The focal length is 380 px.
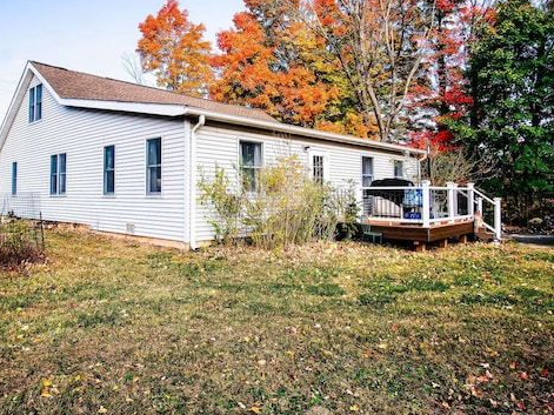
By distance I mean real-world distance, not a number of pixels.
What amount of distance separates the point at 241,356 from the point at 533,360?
7.81ft

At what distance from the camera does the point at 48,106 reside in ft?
42.6

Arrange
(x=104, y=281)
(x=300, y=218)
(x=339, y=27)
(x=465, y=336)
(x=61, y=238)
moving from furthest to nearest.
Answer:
(x=339, y=27) > (x=61, y=238) > (x=300, y=218) > (x=104, y=281) > (x=465, y=336)

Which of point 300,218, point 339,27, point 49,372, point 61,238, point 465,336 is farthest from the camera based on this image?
point 339,27

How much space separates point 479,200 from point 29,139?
16101 mm

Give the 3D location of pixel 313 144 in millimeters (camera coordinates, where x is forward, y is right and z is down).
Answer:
(11925, 1099, -1975)

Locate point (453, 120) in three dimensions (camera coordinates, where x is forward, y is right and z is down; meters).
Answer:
(17.72, 7.83, -3.91)

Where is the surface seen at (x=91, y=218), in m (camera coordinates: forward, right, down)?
(11.28, -5.68, 0.32)

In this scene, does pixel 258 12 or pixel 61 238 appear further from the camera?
pixel 258 12

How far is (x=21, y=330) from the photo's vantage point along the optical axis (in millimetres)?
3588

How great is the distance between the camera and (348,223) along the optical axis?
9.97 meters

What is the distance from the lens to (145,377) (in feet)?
9.13

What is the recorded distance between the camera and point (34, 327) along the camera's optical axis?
12.1 feet

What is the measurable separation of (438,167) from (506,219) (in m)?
3.43

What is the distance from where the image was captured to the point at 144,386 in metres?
2.66

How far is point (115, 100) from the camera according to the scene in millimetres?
9888

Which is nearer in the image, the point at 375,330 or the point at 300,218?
the point at 375,330

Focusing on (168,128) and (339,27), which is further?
(339,27)

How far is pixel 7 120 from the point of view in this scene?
15115mm

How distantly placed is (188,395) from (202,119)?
650 centimetres

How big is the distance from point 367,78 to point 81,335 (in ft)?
59.1

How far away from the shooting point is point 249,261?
24.5 feet

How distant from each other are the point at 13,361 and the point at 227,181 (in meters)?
6.26
